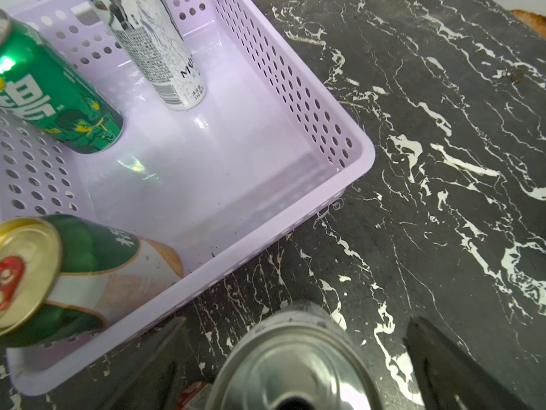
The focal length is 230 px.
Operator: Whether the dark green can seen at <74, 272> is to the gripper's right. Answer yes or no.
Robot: No
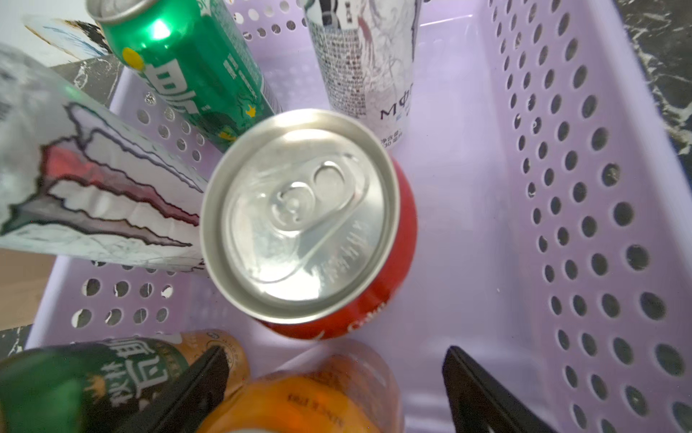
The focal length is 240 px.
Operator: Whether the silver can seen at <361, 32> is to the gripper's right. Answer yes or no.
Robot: Yes
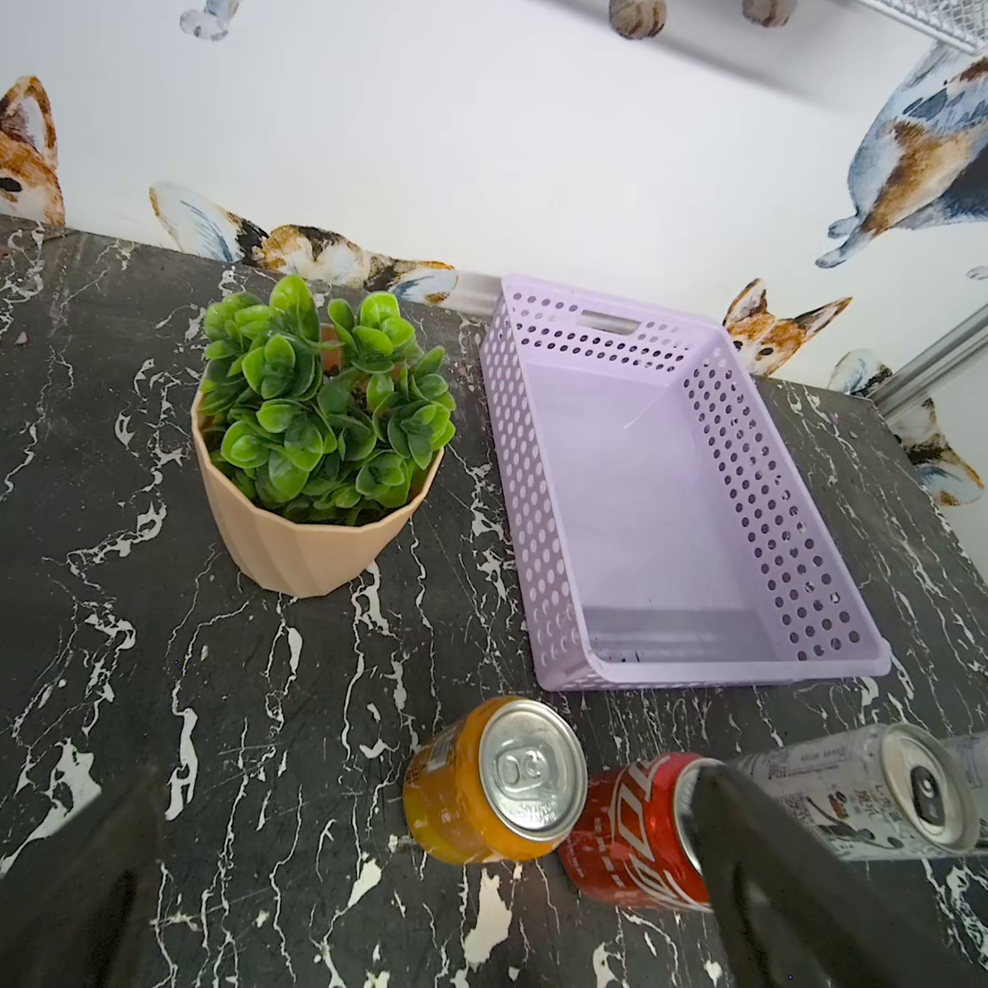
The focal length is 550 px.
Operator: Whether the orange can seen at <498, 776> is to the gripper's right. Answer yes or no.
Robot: Yes
